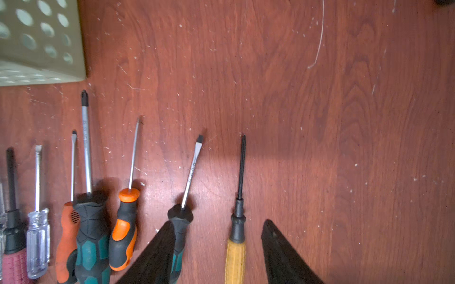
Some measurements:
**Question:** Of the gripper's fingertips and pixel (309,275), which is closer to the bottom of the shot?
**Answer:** Pixel (309,275) is nearer the bottom of the shot than the gripper's fingertips.

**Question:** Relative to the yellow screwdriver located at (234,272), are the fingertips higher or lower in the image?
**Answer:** The fingertips are higher in the image.

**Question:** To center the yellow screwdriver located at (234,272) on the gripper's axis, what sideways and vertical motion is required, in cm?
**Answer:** The gripper should go 1.3 cm right and 11.1 cm down.

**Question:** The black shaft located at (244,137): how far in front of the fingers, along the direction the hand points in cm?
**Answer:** That'd be 9.1 cm.

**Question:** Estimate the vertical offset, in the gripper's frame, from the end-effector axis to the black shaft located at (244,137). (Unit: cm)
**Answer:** That's 1.4 cm up, gripper frame.

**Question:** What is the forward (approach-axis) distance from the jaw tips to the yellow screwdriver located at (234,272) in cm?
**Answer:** Estimated 3.3 cm.

